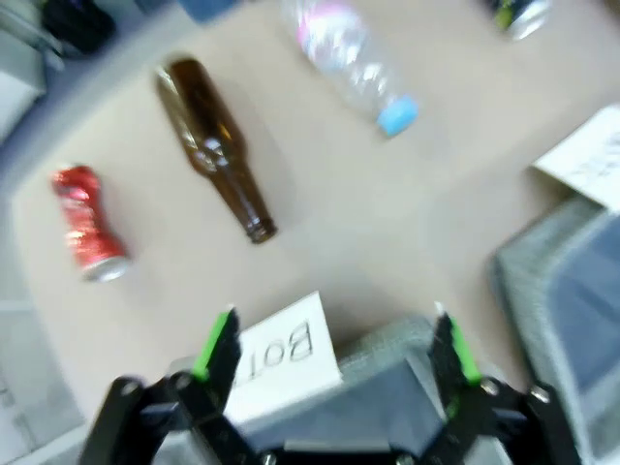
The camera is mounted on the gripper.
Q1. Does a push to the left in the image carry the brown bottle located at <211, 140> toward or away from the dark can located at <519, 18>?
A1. away from

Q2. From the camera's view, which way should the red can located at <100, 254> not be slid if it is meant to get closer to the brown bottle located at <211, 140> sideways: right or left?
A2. left

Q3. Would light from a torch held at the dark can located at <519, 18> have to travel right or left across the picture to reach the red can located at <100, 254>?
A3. left

